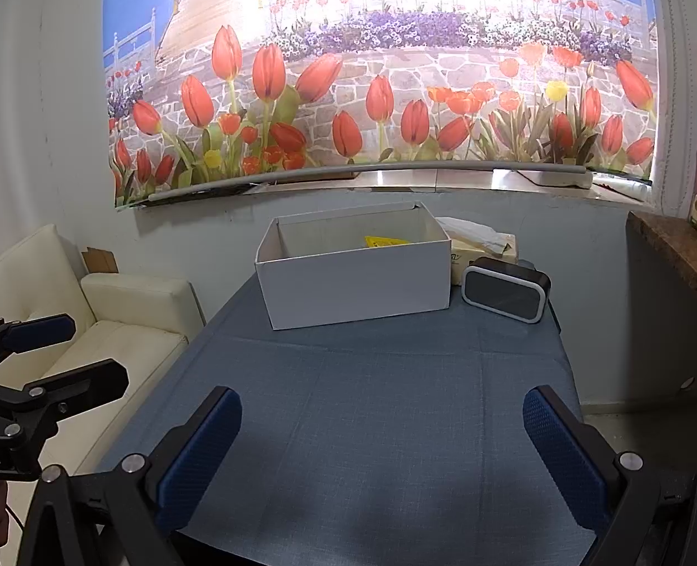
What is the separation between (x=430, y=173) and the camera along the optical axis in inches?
31.59

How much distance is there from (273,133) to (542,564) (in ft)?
2.75

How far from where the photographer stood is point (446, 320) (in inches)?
19.85

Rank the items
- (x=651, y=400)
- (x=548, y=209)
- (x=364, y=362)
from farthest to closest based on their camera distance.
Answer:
(x=651, y=400), (x=548, y=209), (x=364, y=362)

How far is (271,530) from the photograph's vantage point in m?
0.26

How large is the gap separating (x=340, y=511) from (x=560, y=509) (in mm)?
212

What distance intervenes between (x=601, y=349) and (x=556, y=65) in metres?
0.76

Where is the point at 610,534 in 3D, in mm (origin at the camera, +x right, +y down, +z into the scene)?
(49, 48, 37)

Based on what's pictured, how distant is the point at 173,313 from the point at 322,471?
0.86 meters

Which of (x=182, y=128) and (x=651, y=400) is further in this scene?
(x=651, y=400)

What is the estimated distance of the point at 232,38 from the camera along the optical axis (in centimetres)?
58.2

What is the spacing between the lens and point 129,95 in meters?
0.70

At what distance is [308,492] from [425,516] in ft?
0.38

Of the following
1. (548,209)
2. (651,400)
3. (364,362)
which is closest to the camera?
(364,362)

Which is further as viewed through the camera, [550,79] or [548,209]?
[548,209]

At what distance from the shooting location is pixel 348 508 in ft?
0.89

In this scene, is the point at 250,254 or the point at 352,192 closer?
the point at 352,192

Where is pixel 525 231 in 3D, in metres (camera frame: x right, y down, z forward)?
(0.390, -0.118, 0.681)

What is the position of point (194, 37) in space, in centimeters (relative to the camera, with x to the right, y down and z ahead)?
(-37.6, -57.1, 58.6)

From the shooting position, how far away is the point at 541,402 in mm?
91

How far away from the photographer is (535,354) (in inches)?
16.18

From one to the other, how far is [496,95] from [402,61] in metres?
0.20

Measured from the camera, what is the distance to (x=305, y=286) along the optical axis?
19.51 inches
